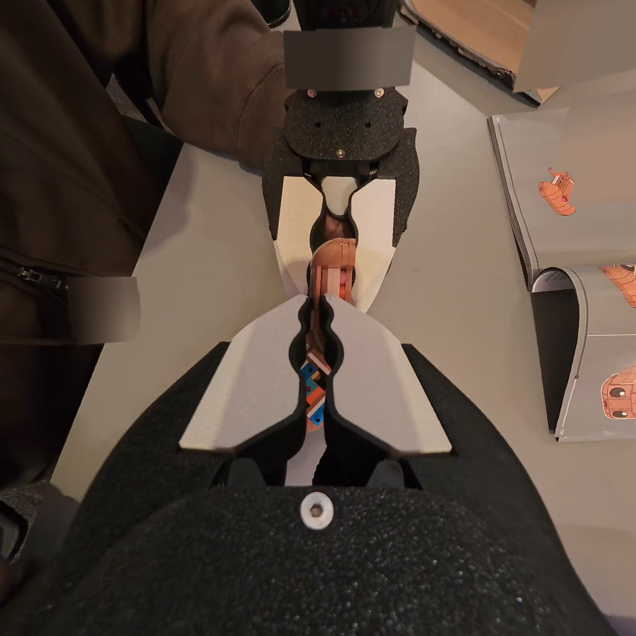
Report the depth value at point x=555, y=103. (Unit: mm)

299 millimeters

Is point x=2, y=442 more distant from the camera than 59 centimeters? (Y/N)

N

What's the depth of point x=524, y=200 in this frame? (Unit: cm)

28 centimeters

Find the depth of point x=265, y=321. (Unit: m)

0.11 meters

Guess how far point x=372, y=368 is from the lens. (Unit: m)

0.09 meters

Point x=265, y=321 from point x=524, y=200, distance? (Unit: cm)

31 centimeters

